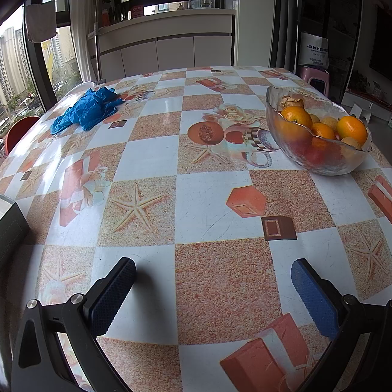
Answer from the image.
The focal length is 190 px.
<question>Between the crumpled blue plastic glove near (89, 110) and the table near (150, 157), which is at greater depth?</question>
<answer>crumpled blue plastic glove</answer>
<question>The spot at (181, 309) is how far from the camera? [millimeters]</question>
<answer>95</answer>
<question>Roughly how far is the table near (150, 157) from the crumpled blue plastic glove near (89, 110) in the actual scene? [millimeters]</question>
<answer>177</answer>
